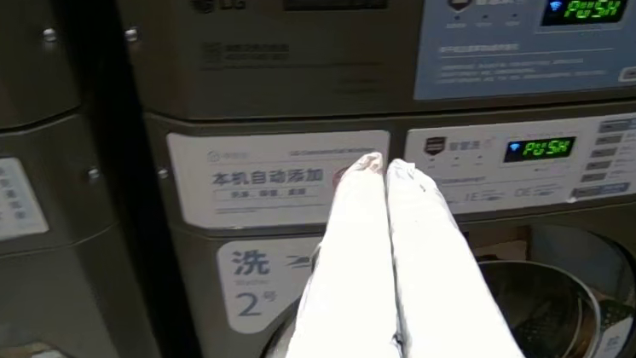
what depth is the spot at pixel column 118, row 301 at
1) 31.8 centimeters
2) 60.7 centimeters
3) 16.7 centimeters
2) 60.7 centimeters
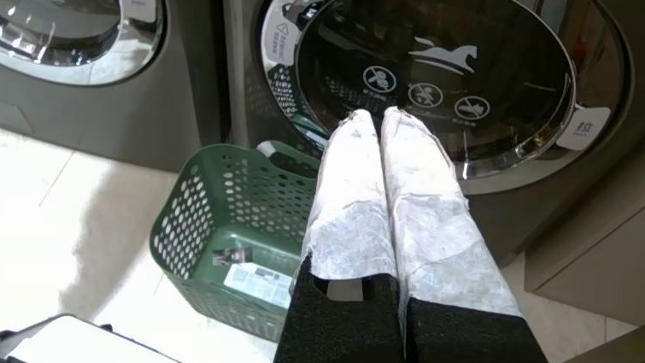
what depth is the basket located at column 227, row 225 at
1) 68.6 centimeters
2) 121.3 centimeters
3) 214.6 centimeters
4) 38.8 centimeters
2) 121.3 centimeters
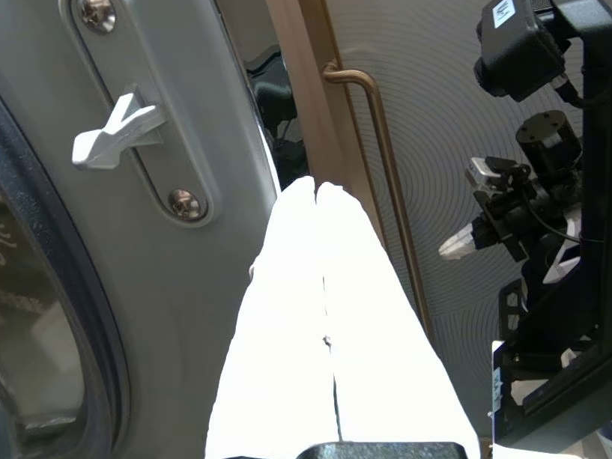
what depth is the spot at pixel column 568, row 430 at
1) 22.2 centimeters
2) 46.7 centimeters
2) 46.7 centimeters
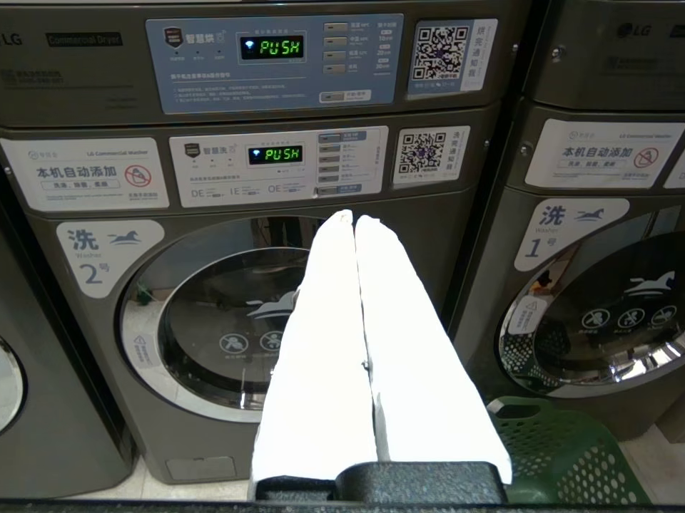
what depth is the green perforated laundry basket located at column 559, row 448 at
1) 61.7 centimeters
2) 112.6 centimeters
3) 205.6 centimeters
2) 112.6 centimeters
